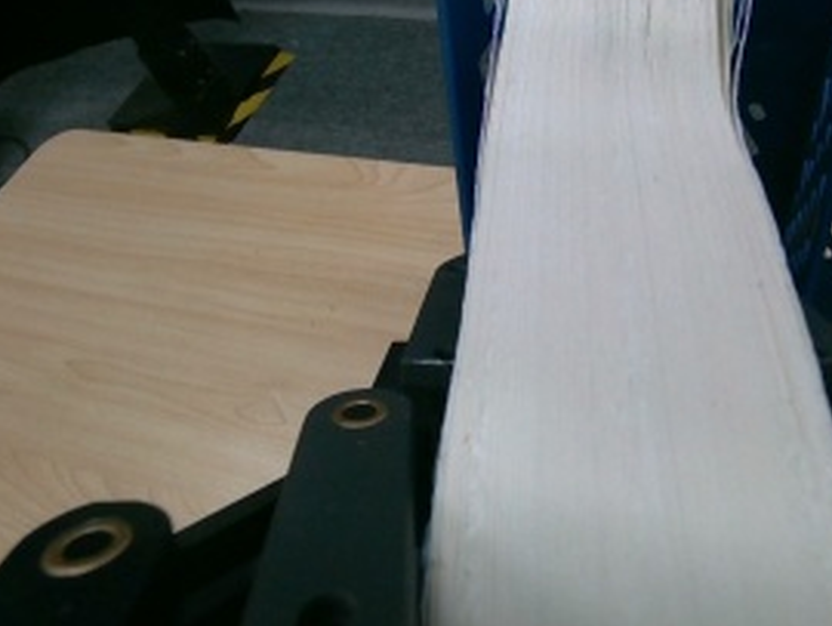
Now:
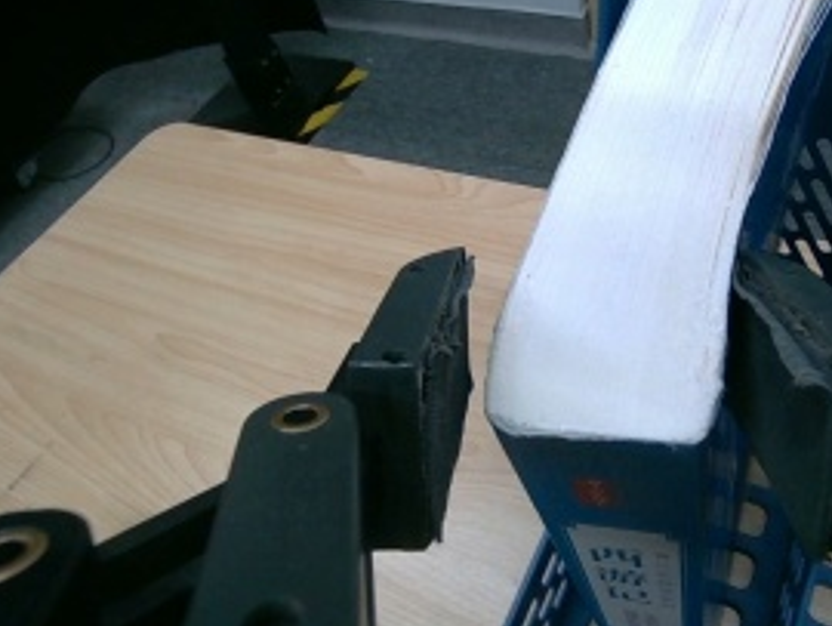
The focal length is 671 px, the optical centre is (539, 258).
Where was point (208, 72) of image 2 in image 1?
[122, 68]
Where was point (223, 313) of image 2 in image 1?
[135, 330]
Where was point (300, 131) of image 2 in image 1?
[229, 122]
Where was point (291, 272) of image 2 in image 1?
[205, 281]
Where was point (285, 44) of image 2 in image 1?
[202, 33]
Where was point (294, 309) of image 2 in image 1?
[210, 320]
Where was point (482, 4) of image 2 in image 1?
out of view
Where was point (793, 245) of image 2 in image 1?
hidden
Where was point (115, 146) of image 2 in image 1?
[31, 155]
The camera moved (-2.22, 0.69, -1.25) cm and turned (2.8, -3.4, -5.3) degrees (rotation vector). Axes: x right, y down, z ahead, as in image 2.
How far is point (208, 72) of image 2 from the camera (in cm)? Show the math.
Match in image 1: (122, 68)
Lens distortion: small
With the camera's turn undone = (122, 68) rotated by (-2.8, 3.4, 5.3) degrees = (197, 75)
Disparity in x = 197 − 208 = -11 px
Pixels from centre = 197 − 539 = -342 px
Depth = (focal length × move right − pixels from centre × move ahead) ÷ disparity = (671 × (-2.22) − (-342) × (-1.25)) ÷ (-11) = (-1489.62 − 427.5) ÷ (-11) = -1917.12 ÷ (-11) = 174.3 cm
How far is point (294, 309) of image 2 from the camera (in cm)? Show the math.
Match in image 1: (210, 320)
Lens distortion: small
With the camera's turn undone = (210, 320) rotated by (-2.8, 3.4, 5.3) degrees = (251, 323)
Disparity in x = 251 − 294 = -43 px
Pixels from centre = 251 − 539 = -288 px
Depth = (focal length × move right − pixels from centre × move ahead) ÷ disparity = (671 × (-2.22) − (-288) × (-1.25)) ÷ (-43) = (-1489.62 − 360) ÷ (-43) = -1849.62 ÷ (-43) = 43.0 cm
